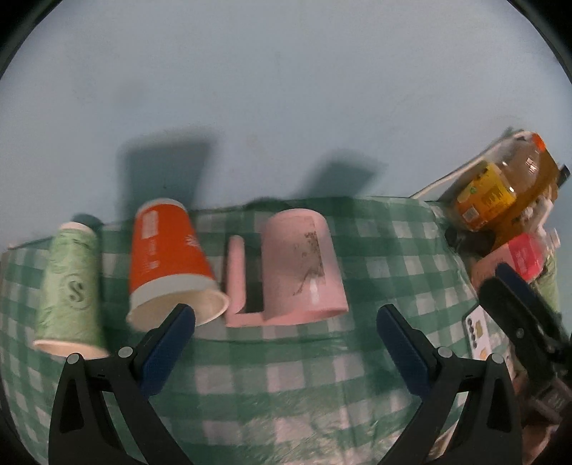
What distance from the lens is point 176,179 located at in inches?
7.99

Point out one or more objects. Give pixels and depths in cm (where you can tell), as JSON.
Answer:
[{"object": "blue wall", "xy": [286, 106], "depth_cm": 16.1}, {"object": "pink mug", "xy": [300, 268], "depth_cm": 16.7}, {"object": "phone", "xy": [483, 328]}, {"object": "orange paper cup", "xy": [168, 262], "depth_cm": 14.1}, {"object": "green paper cup", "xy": [69, 289]}, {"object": "green checked tablecloth", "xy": [286, 386], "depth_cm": 18.1}]

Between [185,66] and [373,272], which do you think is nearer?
[185,66]

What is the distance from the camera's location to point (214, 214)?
25.3 centimetres

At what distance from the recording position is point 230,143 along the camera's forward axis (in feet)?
0.602

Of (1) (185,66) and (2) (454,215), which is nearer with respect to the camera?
(1) (185,66)

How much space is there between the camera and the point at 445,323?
0.244 m

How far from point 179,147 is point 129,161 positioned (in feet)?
0.178

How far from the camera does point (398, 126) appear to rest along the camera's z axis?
194 millimetres

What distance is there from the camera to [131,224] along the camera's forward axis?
223mm

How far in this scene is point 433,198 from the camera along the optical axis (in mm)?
353

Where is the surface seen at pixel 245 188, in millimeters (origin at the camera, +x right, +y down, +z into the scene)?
(-46, -60, 245)

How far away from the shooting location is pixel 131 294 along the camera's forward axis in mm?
126

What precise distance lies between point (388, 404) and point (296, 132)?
314 millimetres

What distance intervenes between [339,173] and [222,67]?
0.606 ft

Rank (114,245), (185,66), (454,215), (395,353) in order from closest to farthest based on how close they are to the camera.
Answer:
(395,353) < (185,66) < (114,245) < (454,215)

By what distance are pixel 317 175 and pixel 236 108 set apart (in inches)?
5.11

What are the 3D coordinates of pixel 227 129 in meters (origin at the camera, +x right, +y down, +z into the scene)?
(-0.049, -0.097, 0.169)
